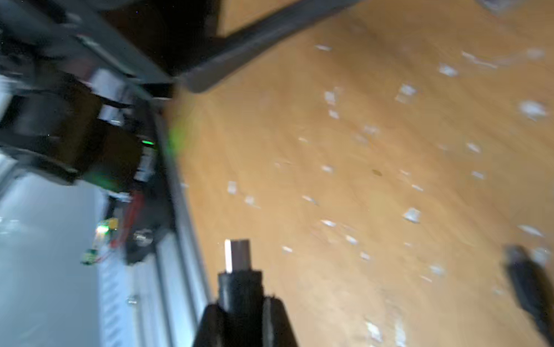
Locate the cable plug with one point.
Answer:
(238, 275)

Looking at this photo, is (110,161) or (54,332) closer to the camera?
(110,161)

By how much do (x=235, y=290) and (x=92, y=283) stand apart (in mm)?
378

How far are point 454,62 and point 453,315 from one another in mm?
136

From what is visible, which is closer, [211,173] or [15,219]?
[211,173]

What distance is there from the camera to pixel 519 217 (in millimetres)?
200

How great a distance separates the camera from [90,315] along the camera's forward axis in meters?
0.398

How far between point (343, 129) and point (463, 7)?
108 millimetres

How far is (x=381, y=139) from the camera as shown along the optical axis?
25.7cm

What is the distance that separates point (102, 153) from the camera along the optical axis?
1.152 ft

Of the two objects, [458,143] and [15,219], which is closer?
[458,143]

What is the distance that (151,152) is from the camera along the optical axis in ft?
1.339

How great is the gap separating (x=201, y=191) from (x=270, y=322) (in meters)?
0.279

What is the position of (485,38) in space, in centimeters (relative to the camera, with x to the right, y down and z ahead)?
(12.6, -7.8, 23.5)

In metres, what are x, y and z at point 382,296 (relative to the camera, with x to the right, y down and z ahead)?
(0.057, 0.061, 0.229)

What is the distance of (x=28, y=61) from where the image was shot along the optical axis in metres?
0.137

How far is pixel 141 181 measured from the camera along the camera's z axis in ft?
1.315

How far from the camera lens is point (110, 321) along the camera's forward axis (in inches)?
14.64
